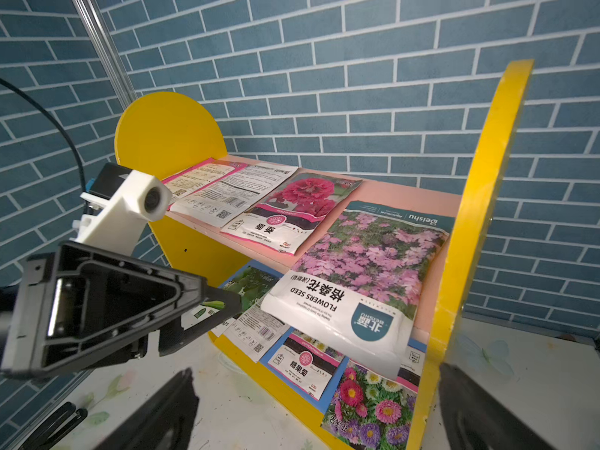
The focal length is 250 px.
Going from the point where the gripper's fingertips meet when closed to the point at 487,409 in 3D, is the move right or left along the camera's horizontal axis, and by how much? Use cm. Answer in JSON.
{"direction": "right", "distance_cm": 4.7}

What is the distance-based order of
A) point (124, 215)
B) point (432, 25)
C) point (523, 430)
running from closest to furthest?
1. point (523, 430)
2. point (124, 215)
3. point (432, 25)

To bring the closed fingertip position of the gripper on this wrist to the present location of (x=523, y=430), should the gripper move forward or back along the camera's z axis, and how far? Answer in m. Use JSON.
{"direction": "back", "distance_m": 0.034}

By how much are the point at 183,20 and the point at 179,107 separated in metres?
0.274

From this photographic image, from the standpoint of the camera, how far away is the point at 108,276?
17.4 centimetres

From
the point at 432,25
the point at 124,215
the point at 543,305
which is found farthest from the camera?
the point at 543,305

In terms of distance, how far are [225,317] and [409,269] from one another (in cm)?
16.8

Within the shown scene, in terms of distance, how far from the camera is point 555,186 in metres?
0.429

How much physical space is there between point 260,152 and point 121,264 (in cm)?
56.6

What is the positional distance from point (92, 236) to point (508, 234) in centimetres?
65.8

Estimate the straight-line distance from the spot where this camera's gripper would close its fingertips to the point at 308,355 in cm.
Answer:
39.6

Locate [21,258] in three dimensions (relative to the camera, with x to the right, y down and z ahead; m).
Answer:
(-0.624, 0.070, 0.593)

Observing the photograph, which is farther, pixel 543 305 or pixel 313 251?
pixel 543 305

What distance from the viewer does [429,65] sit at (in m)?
0.440

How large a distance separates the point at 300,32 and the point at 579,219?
2.010ft

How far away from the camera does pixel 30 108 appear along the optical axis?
58.6 centimetres

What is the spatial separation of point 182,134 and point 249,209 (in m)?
0.267

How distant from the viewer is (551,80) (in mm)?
375

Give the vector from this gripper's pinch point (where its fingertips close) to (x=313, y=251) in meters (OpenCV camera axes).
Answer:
(0.009, -0.029, 0.150)

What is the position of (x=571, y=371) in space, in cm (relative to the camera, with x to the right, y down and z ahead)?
(56.3, 28.3, 49.0)

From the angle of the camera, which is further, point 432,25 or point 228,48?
point 228,48

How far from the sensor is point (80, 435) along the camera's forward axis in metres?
0.545

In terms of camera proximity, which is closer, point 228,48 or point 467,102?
point 467,102

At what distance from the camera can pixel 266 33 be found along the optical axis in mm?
541

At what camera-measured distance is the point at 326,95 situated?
1.809 ft

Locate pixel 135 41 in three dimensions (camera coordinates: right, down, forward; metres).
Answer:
(-0.439, -0.456, 0.712)

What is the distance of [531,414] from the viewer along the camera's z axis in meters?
0.444
